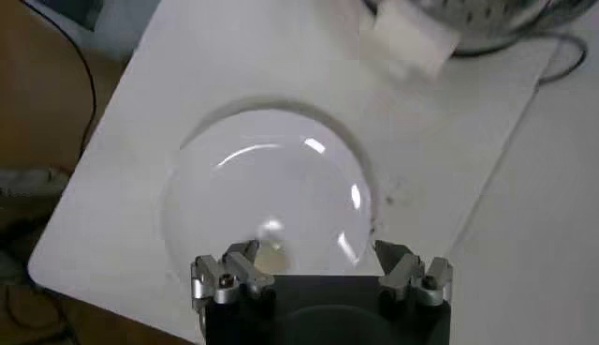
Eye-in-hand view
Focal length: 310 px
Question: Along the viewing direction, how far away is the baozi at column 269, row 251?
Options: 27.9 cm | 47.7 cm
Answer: 47.7 cm

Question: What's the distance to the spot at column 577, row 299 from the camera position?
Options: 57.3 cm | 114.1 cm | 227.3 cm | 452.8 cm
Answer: 57.3 cm

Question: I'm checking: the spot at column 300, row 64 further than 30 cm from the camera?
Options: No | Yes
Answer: Yes

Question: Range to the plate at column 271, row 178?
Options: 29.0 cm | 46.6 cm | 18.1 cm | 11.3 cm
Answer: 46.6 cm

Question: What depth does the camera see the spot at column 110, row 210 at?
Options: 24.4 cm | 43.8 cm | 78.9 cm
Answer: 43.8 cm

